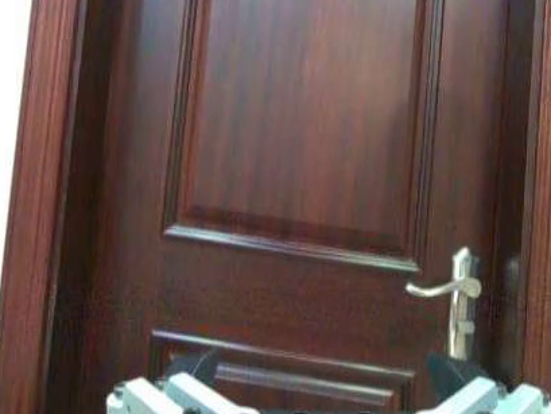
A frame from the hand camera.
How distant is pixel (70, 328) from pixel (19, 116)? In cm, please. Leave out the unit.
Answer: 25.3
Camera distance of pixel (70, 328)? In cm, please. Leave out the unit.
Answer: 70.9
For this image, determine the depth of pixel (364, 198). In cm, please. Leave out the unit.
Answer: 73.5
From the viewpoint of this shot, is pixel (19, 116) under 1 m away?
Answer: yes
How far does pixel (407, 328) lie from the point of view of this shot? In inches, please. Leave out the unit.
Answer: 28.1
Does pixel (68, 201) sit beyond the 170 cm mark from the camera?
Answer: no
